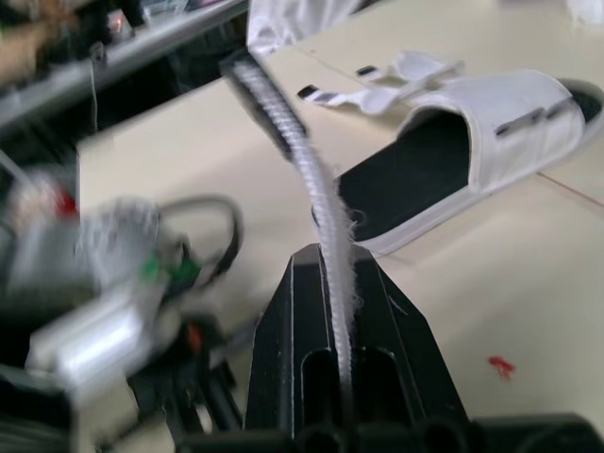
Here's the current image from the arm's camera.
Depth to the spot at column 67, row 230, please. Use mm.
222mm
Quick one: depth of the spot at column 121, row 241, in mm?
206mm
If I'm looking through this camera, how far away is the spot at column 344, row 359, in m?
0.061m
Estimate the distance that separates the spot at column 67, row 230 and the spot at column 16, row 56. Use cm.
104.8cm
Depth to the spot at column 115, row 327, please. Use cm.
12.5cm
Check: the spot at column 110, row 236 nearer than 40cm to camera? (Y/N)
Y
